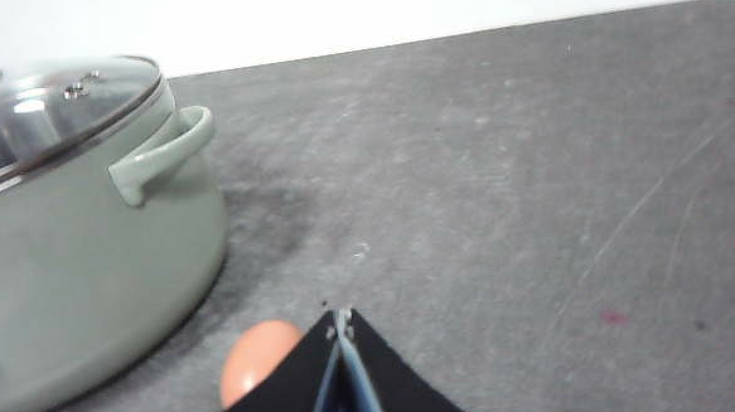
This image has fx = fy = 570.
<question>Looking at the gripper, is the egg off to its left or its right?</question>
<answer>left</answer>
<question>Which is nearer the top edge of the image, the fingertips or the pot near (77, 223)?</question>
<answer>the pot near (77, 223)</answer>
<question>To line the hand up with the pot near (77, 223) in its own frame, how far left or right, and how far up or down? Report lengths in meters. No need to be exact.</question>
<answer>0.13 to the left / 0.03 down</answer>
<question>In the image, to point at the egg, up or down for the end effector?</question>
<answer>down</answer>
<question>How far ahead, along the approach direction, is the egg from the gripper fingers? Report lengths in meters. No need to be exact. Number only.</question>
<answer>0.12</answer>
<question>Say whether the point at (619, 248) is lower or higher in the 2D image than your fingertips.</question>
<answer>higher</answer>
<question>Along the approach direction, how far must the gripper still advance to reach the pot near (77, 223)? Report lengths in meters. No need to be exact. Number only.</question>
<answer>0.14</answer>
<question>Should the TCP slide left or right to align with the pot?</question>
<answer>left</answer>
